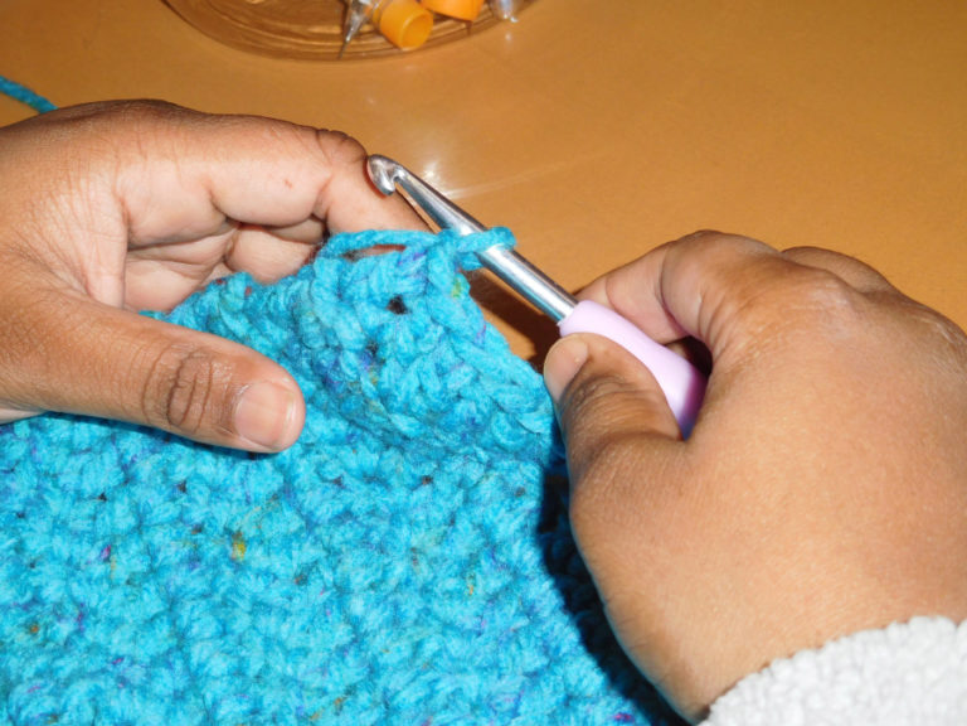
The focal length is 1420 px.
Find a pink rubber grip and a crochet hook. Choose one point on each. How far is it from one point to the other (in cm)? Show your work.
Pink rubber grip: at (646, 352), depth ≈ 26.1 cm
Crochet hook: at (553, 295), depth ≈ 26.6 cm
Difference across the image ≈ 2.0 cm
Depth difference = 26.6 - 26.1 = 0.5 cm
Total distance = √(difference across the image² + depth difference²) = √(2.0² + 0.5²) = 2.1 cm
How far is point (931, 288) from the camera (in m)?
0.317
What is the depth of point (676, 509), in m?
0.228
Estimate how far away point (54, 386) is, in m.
0.269
